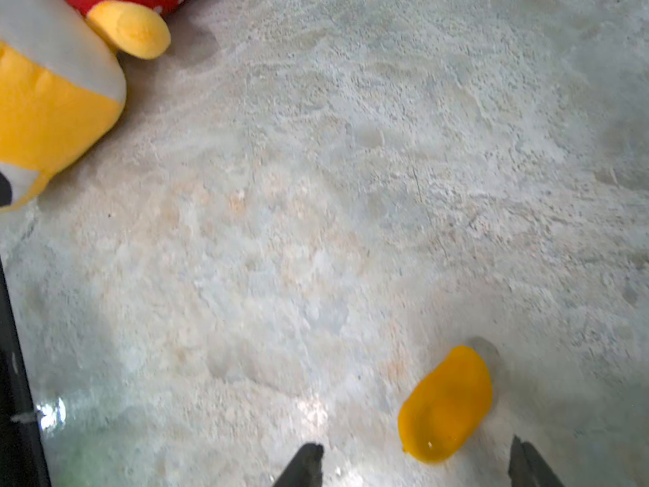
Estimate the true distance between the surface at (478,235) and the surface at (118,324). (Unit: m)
0.188 m
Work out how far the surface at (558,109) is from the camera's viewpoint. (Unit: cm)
15.9 cm
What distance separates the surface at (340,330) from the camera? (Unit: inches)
6.9 in
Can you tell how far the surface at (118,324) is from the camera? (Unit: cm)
23.1 cm
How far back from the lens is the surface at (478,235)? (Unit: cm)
16.0 cm
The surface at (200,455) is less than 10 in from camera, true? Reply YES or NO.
YES
